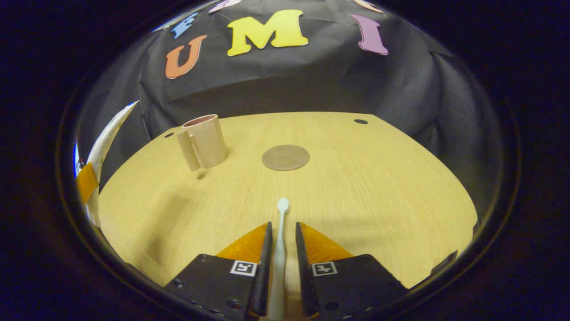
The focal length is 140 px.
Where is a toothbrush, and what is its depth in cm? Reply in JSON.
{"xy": [283, 210], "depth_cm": 17.1}
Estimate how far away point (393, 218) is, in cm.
14.5
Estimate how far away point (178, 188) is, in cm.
21.5
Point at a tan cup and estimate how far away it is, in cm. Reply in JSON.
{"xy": [201, 137], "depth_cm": 22.7}
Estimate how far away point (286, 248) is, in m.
0.14
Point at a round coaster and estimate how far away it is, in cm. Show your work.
Position in the image: (286, 157)
Edges: (262, 157), (309, 157)
Apparent size = 309 - 262 = 47 px
Real size ≈ 9.6 cm
Distance from the camera = focal length × real size / apparent size = 140 × 9.6 / 47 = 28.6 cm
